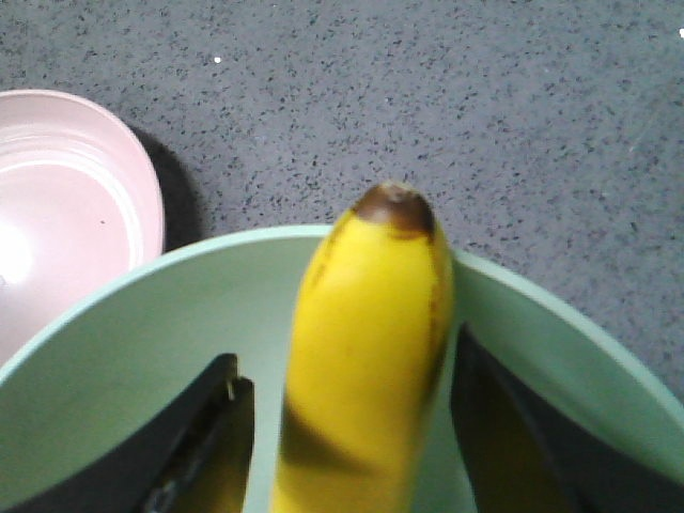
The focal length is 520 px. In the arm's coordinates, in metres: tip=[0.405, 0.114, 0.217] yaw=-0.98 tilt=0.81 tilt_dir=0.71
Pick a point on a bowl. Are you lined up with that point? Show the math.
Bowl: pixel (93, 376)
Where the gripper would land if it went straight down: (352, 388)
Gap right in the picture ~ -0.080 m
Gap up in the picture ~ 0.012 m
Picture right, in the arm's axes = (cos(yaw), sin(yaw)) = (cos(-0.98), sin(-0.98)) = (0.557, -0.830)
Picture up, in the arm's axes = (-sin(yaw), cos(yaw)) = (0.830, 0.557)
Move = gap right * picture right + gap up * picture up = -0.080 * (0.557, -0.830) + 0.012 * (0.830, 0.557) = (-0.035, 0.073) m
Target = tip + move = (0.405, 0.114) + (-0.035, 0.073) = (0.370, 0.187) m
Length of the move = sqrt((-0.035)**2 + 0.073**2) = 0.081 m
Lined up (within 0.02 m)? 0.081 >= 0.02, so no
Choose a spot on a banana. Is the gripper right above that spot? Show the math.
Banana: pixel (371, 325)
Where the gripper would land if it went straight down: (352, 388)
Gap right in the picture ~ 0.005 m
Gap up in the picture ~ 0.010 m
Picture right, in the arm's axes = (cos(yaw), sin(yaw)) = (cos(-0.98), sin(-0.98)) = (0.557, -0.830)
Picture up, in the arm's axes = (-sin(yaw), cos(yaw)) = (0.830, 0.557)
Move = gap right * picture right + gap up * picture up = 0.005 * (0.557, -0.830) + 0.010 * (0.830, 0.557) = (0.011, 0.001) m
Target = tip + move = (0.405, 0.114) + (0.011, 0.001) = (0.416, 0.115) m
Length of the move = sqrt(0.011**2 + 0.001**2) = 0.011 m
Lined up (within 0.02 m)? 0.011 < 0.02, so yes
